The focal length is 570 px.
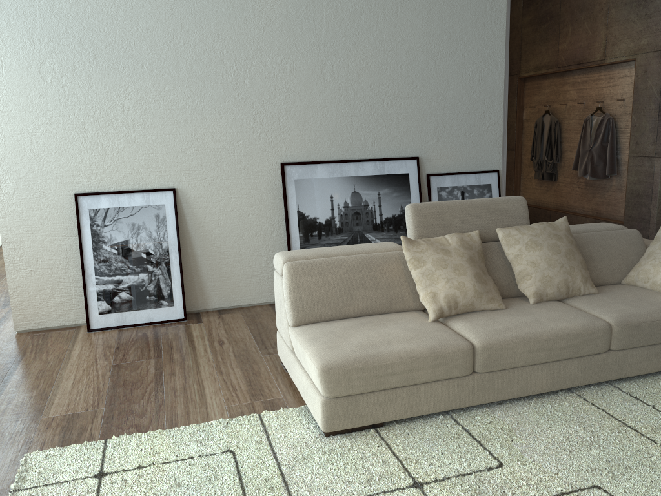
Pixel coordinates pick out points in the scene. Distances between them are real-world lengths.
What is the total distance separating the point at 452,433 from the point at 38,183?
324cm

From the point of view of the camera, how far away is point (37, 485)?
2289 mm

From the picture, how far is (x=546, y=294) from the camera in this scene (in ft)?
10.6

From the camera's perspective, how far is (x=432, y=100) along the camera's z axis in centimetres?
477

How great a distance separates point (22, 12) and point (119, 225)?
5.02 ft

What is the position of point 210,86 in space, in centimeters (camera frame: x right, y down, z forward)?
(-89, -119, 424)

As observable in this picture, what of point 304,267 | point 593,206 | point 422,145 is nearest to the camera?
point 304,267

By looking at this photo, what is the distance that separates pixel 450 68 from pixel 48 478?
4.06 m

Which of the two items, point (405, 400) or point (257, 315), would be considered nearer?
point (405, 400)

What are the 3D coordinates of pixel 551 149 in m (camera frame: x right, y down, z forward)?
(2.77, -1.23, 7.18)

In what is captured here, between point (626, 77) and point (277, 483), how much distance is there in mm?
5722

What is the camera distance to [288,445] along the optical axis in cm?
253

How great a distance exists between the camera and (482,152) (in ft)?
16.4

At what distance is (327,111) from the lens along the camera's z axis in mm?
4529

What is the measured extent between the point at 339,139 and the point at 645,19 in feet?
11.4

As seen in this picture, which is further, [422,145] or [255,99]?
[422,145]

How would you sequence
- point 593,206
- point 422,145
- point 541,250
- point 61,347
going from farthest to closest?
1. point 593,206
2. point 422,145
3. point 61,347
4. point 541,250

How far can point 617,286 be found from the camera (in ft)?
11.5

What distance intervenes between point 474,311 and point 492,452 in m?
0.85

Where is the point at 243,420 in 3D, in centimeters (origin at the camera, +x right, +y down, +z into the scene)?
(-42, 83, 276)

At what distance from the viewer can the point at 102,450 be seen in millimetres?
2529

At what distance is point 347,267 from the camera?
3112 millimetres

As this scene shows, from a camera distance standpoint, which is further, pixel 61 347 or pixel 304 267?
pixel 61 347
